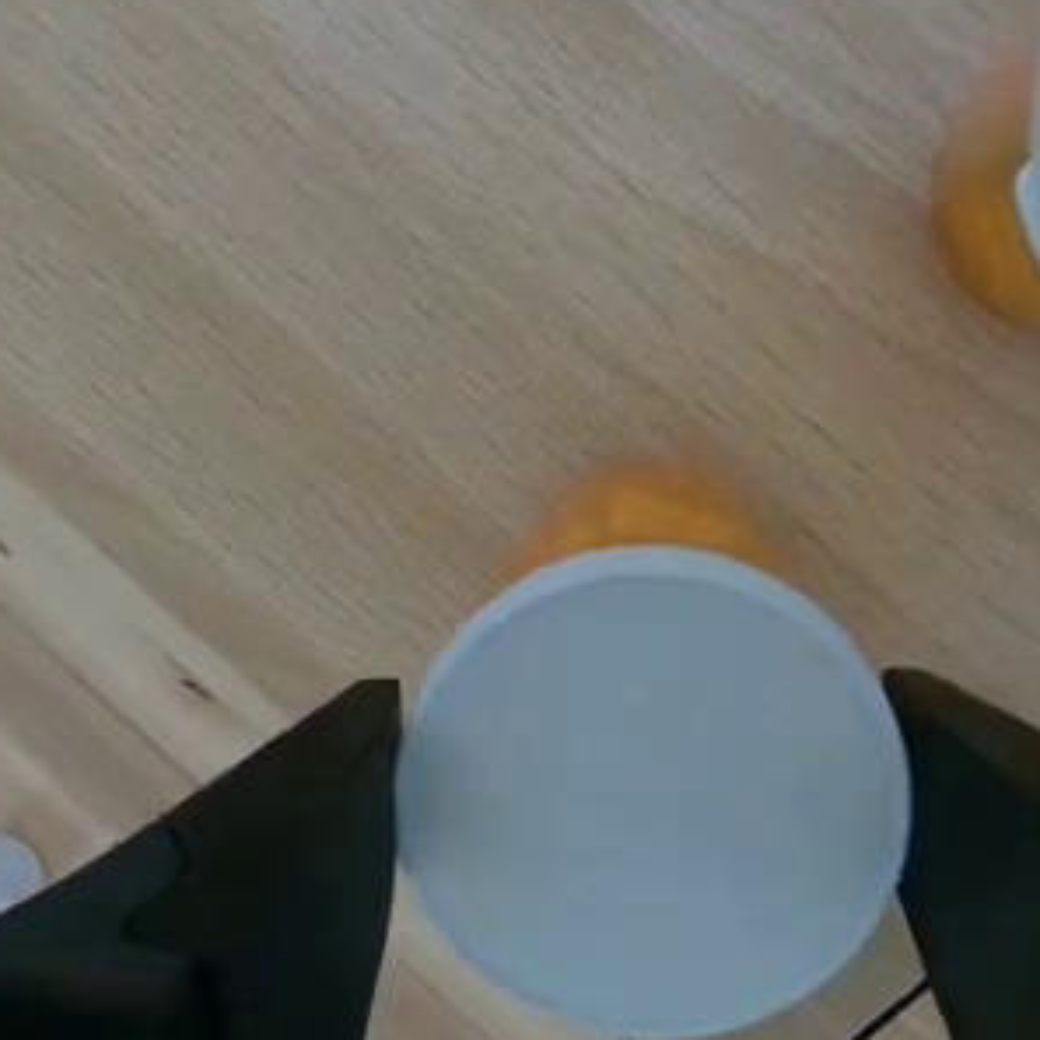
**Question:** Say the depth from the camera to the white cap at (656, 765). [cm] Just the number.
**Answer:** 9.3

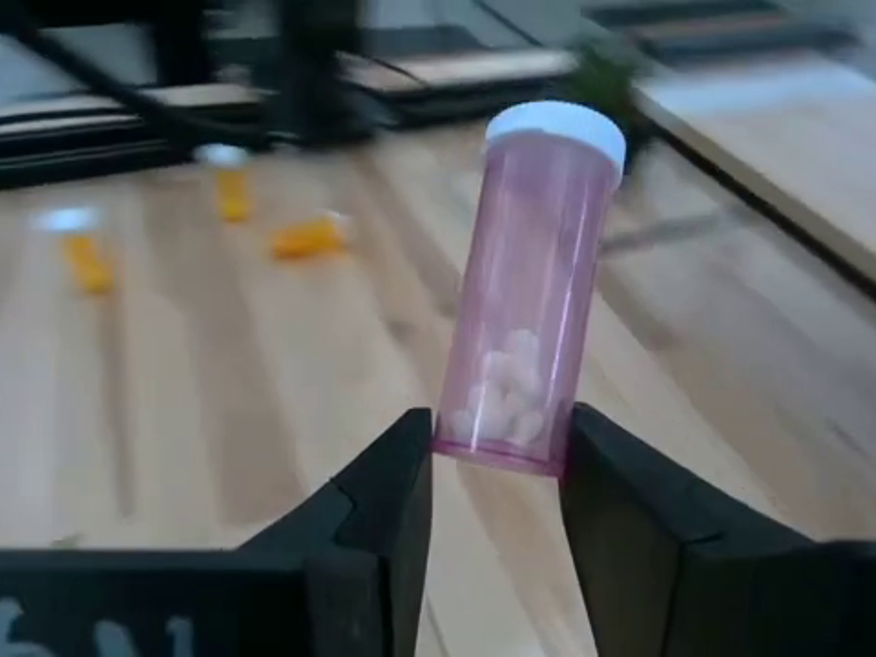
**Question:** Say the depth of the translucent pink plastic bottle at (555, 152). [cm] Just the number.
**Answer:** 10.6

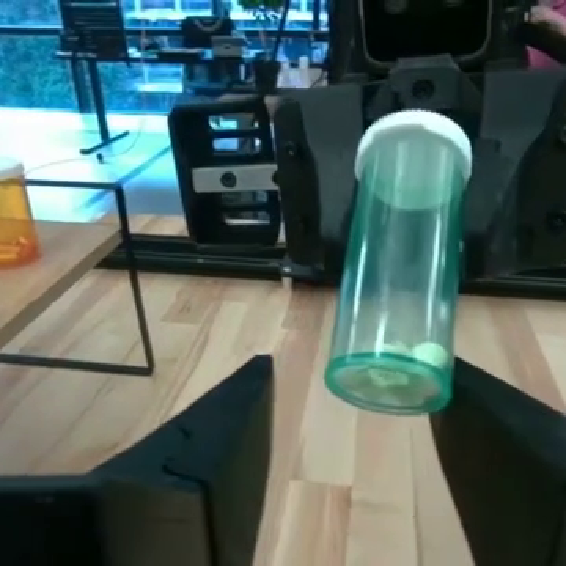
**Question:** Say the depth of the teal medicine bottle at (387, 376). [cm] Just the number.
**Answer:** 8.5

